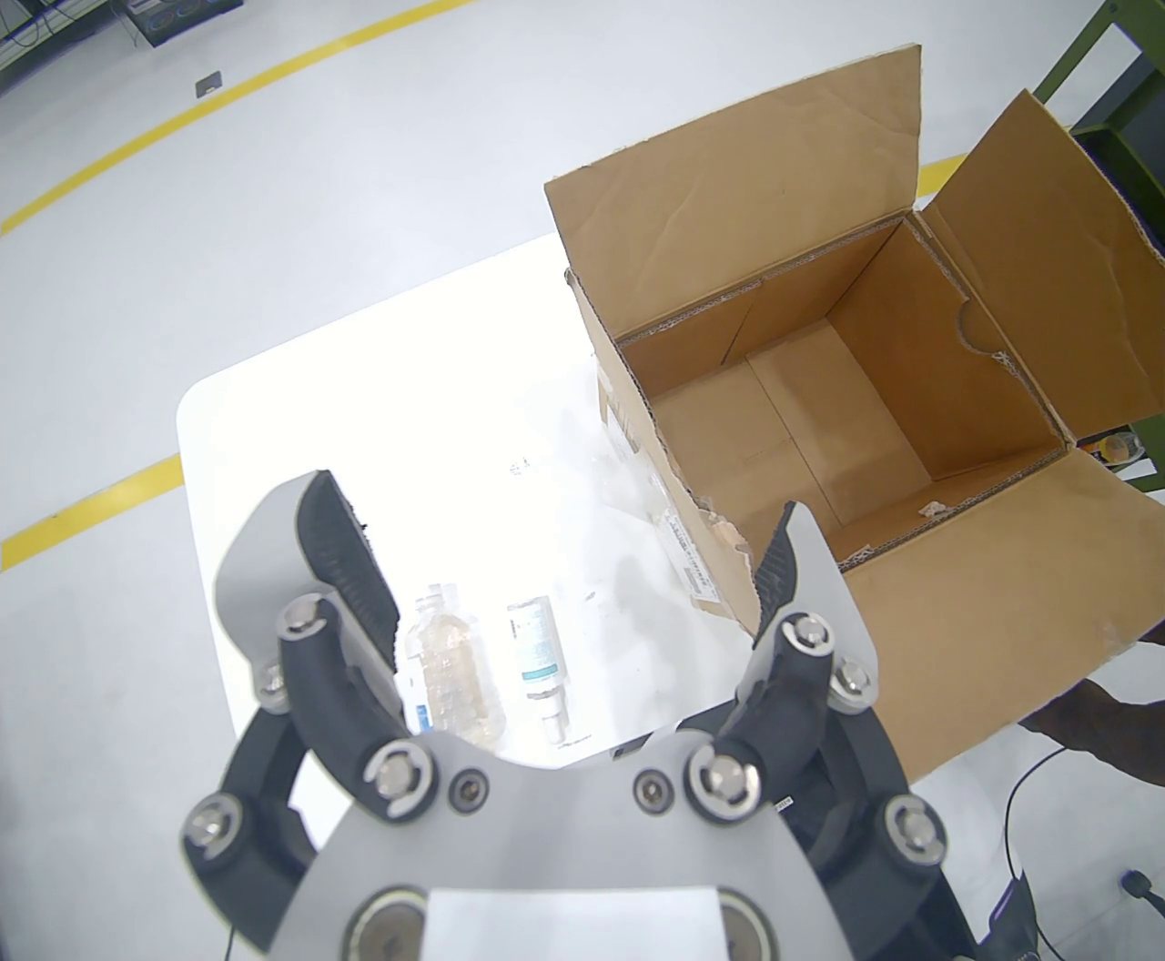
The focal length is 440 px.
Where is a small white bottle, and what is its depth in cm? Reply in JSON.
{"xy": [531, 619], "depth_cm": 43.9}
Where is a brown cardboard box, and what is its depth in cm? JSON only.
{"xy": [790, 335], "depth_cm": 50.0}
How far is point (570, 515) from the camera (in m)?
0.493
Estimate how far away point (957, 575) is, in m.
0.265
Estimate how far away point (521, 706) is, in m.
0.455
